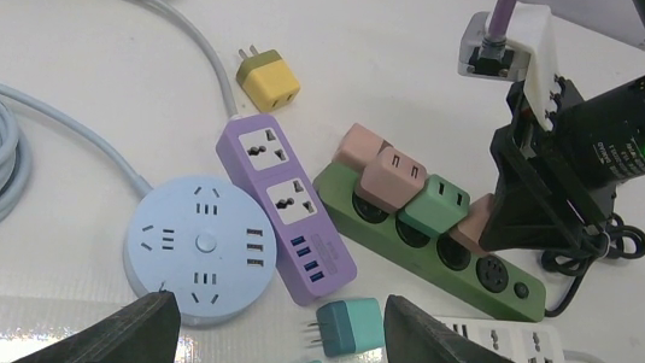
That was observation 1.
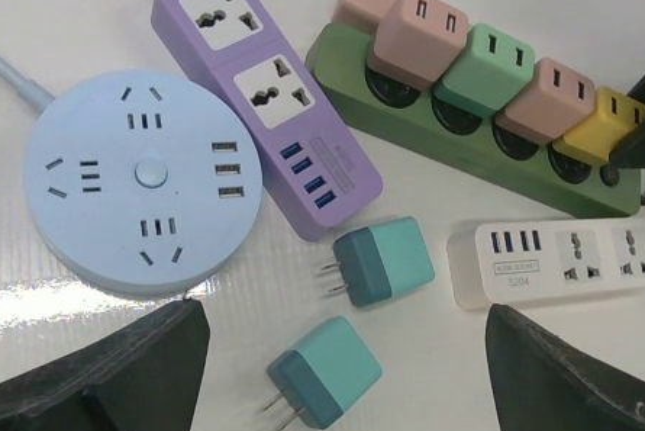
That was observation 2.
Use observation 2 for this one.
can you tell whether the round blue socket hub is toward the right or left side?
left
